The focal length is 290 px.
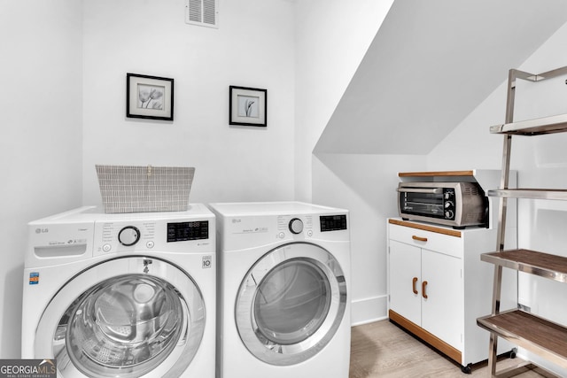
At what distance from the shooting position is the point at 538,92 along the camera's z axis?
1.77m

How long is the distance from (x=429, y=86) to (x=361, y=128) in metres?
0.50

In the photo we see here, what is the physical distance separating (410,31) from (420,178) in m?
1.22

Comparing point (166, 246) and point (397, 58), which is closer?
point (166, 246)

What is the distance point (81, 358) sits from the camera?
3.71 feet

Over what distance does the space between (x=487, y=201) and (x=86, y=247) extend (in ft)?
7.15

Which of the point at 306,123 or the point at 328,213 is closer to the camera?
the point at 328,213

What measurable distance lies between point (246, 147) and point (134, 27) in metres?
1.10

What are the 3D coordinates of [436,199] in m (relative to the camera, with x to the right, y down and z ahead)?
(1.02, 0.07, 1.95)

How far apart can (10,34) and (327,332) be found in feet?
6.17

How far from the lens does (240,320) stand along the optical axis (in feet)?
4.31

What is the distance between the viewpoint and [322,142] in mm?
2088

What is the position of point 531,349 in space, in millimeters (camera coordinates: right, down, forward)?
(1108, 717, 1300)

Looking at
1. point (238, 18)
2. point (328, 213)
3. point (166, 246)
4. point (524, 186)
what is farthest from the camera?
point (238, 18)

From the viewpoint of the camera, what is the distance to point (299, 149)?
2.32 meters

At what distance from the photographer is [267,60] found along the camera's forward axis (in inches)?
91.9

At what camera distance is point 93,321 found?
120 cm

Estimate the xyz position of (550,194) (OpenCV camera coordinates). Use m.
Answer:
(1.16, 0.02, 1.26)

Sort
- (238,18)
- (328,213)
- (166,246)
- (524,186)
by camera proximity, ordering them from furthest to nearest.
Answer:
(238,18) → (524,186) → (328,213) → (166,246)

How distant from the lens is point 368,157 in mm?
2311

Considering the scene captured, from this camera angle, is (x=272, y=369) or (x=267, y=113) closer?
(x=272, y=369)

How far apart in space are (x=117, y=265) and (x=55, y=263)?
0.20 m

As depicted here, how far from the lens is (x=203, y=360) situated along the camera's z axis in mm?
1259
